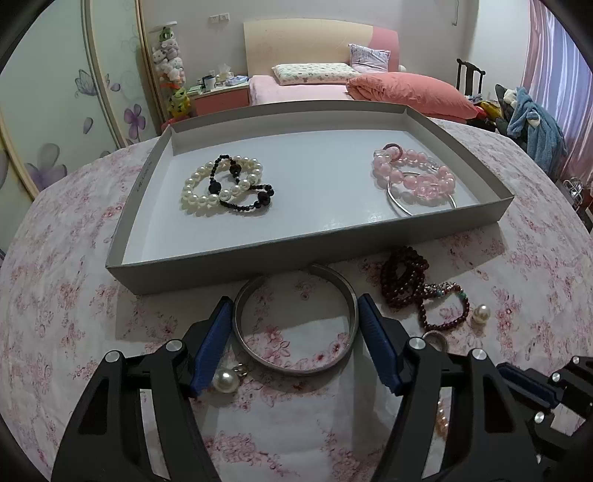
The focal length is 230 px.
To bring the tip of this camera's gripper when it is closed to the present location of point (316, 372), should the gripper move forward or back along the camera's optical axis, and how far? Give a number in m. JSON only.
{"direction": "back", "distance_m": 0.032}

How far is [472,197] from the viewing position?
0.608 feet

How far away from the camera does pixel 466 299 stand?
118 millimetres

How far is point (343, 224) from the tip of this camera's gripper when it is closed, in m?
0.065

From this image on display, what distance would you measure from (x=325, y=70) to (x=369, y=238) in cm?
184.8

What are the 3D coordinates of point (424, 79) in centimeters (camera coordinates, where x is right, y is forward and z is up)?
(75.3, 93.1, 94.8)

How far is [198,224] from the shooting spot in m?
0.163

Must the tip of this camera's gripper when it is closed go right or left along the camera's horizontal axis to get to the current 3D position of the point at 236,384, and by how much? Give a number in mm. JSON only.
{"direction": "left", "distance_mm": 29}

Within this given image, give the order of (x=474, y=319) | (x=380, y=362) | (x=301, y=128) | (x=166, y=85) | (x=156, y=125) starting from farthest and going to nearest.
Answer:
(x=156, y=125), (x=166, y=85), (x=301, y=128), (x=474, y=319), (x=380, y=362)

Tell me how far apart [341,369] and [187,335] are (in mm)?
76

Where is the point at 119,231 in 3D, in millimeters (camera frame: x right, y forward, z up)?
(-118, 120, 6)

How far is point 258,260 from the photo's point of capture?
0.118 m

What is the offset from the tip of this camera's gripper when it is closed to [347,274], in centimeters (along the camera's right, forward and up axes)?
(3.2, 0.6, 1.4)

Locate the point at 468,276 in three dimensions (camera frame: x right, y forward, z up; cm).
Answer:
(12.7, 13.2, -2.6)

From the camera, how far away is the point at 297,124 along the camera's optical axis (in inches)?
10.04

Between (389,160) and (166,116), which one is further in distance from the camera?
(166,116)

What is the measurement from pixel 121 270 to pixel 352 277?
13.7 cm

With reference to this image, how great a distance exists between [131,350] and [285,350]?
3.84 inches

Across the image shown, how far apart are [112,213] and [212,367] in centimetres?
20.0

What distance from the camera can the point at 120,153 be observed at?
0.266 m

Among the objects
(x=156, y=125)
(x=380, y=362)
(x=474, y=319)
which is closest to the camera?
(x=380, y=362)

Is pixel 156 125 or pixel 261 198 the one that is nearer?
pixel 261 198

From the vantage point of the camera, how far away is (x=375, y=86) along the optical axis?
3.132ft

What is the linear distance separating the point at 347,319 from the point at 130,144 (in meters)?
1.720

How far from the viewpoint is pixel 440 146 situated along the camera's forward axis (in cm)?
22.5

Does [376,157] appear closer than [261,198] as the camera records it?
No

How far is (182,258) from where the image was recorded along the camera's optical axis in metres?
0.103
